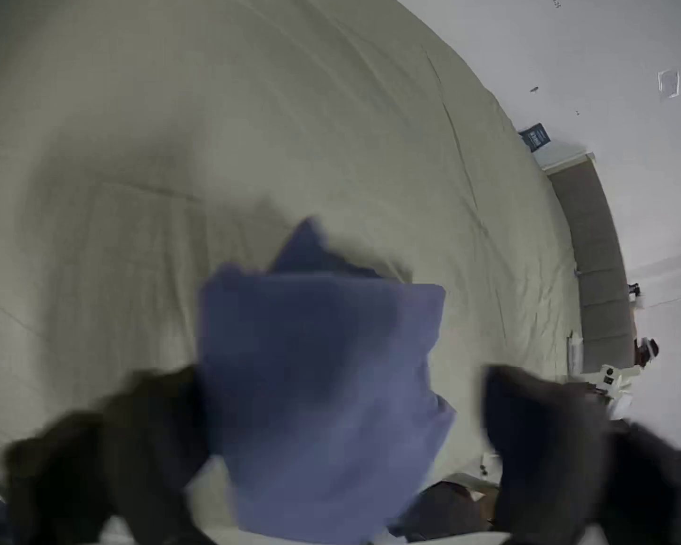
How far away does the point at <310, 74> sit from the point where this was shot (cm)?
24.7 cm
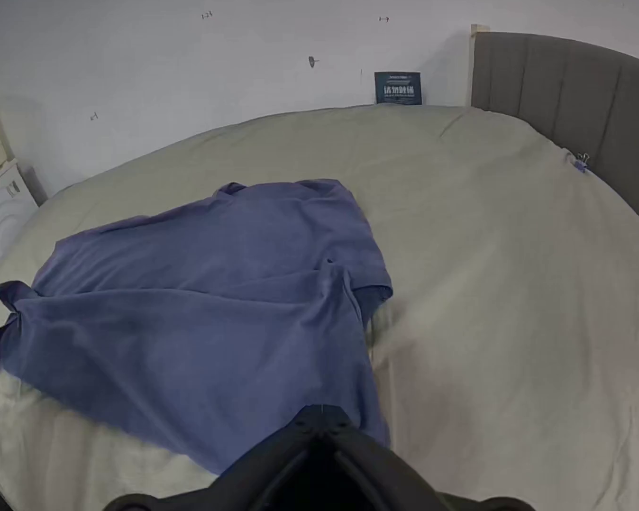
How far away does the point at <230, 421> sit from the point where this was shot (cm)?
15.8 cm
